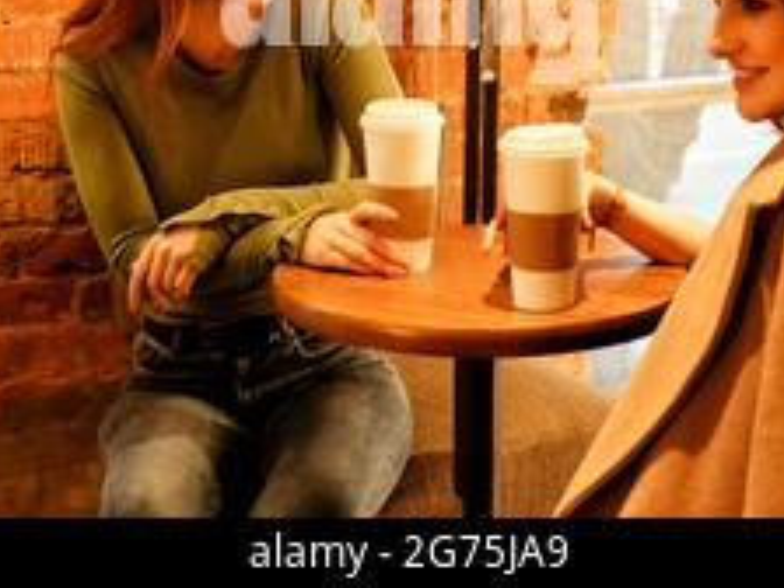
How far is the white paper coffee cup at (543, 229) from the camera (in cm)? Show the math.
Edge pixels: (542, 123), (542, 312)
True span: about 18.4 cm
Apparent span = 312 - 123 = 189 px
Focal length: about 1960 px
Depth = focal length * true span / apparent span = 1960 * 18.4 / 189 = 190.8 cm
